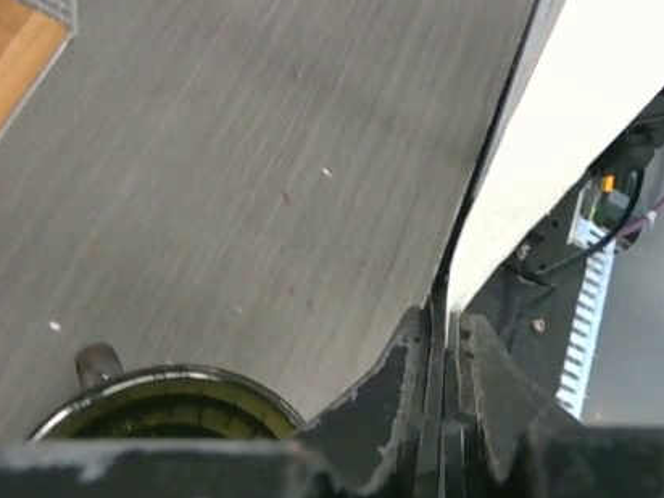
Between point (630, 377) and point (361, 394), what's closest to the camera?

point (361, 394)

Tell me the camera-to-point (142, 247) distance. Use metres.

0.432 m

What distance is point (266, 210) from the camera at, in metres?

0.461 m

